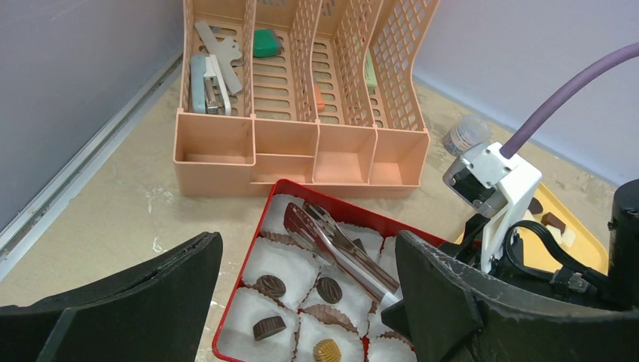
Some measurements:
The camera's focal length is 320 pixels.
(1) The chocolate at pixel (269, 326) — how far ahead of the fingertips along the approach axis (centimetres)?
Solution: 4.1 centimetres.
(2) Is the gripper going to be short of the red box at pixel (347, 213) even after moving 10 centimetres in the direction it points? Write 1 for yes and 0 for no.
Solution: 1
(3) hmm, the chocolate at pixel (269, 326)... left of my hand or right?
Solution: Left.
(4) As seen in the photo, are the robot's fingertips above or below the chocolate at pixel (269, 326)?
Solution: Above.
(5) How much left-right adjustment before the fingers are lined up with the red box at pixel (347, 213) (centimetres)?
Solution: 3.7 centimetres to the right.
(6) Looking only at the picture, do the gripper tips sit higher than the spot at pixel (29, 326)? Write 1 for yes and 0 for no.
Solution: 1.
